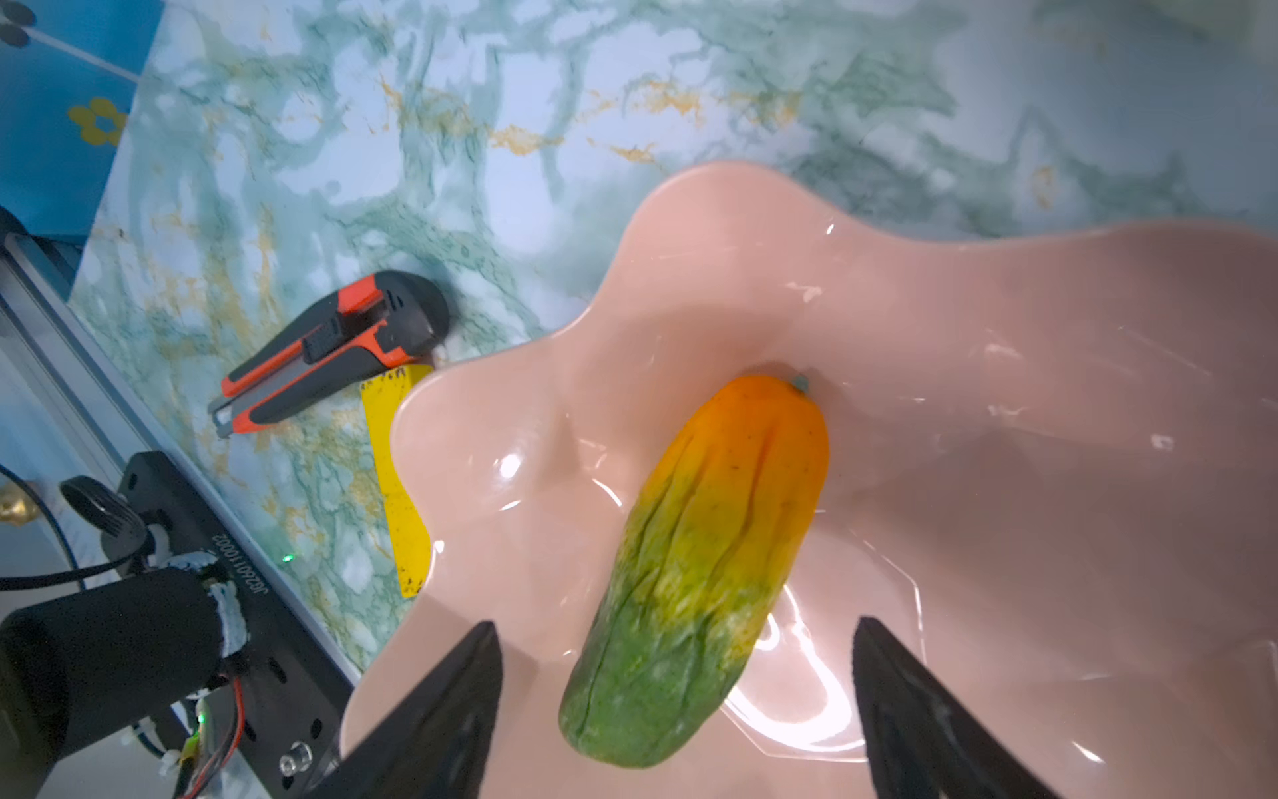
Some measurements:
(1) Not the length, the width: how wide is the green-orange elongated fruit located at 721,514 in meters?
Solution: That'd be about 0.043 m.
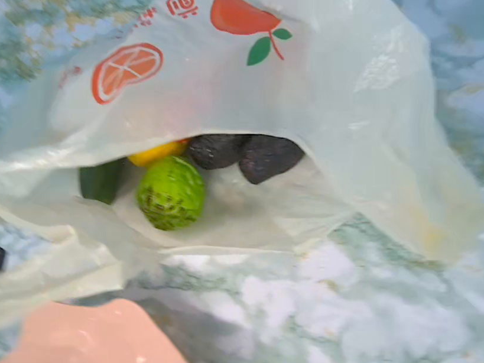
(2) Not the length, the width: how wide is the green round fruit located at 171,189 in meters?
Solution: That'd be about 0.066 m.
